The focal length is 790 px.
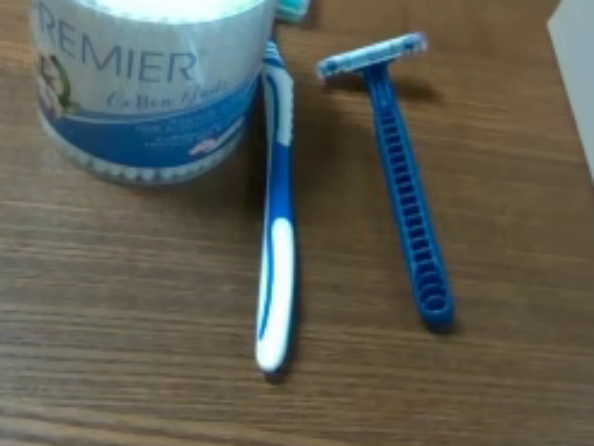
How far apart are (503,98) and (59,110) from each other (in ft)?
0.580

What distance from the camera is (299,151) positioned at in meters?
0.281

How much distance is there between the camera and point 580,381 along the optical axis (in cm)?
25.3

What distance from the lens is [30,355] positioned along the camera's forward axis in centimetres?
22.1

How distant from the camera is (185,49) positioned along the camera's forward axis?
20.9 centimetres

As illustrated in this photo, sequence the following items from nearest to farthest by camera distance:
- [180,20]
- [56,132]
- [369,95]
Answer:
[180,20], [56,132], [369,95]

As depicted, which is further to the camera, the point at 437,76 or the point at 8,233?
the point at 437,76

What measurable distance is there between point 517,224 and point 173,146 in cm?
12.6

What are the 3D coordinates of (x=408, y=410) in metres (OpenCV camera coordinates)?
(0.032, 0.054, 0.235)

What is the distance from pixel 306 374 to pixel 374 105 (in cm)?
10.5

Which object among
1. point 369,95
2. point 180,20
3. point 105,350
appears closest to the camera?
point 180,20

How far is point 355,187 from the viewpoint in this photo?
27.8 centimetres

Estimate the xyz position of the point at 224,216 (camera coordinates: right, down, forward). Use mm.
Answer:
(-24, -2, 259)

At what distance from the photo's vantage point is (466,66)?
0.326 meters

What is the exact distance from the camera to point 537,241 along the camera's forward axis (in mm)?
280

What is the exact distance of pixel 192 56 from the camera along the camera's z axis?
21.2 centimetres

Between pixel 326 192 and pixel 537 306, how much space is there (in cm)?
7.9

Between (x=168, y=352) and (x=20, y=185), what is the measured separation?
0.242 feet

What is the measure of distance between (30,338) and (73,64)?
78 millimetres

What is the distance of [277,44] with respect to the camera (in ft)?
1.014

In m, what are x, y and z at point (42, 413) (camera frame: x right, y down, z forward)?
(-0.068, 0.050, 0.213)

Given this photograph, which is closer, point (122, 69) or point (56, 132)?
point (122, 69)

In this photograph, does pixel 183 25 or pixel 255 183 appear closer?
pixel 183 25
